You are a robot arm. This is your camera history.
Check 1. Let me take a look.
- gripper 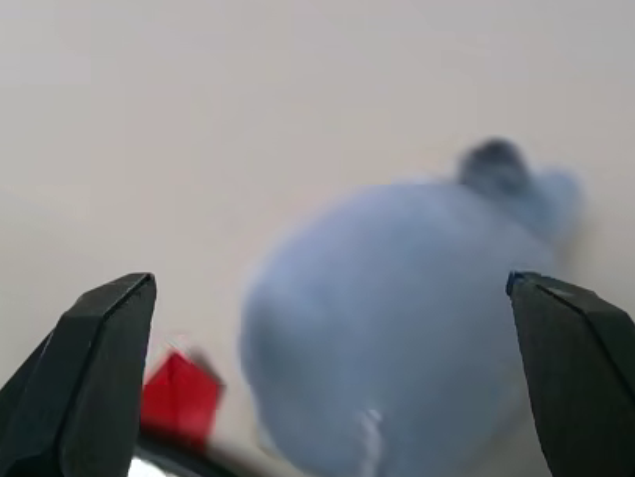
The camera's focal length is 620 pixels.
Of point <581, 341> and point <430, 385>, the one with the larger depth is point <430, 385>.
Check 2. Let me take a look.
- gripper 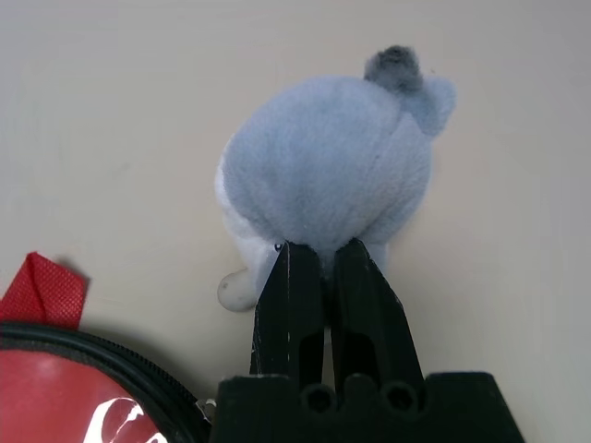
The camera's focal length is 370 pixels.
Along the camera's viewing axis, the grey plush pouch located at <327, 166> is twelve centimetres out.
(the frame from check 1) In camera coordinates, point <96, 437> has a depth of eight centimetres.
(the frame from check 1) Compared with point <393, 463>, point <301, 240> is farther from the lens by three centimetres.
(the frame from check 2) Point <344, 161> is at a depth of twelve centimetres.
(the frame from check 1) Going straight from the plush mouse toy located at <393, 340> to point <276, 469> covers five centimetres.
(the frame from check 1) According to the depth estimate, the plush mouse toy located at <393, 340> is nineteen centimetres from the camera.
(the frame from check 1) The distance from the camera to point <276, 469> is eighteen centimetres.
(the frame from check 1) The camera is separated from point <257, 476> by eighteen centimetres.
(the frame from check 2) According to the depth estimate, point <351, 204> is eleven centimetres from the camera.
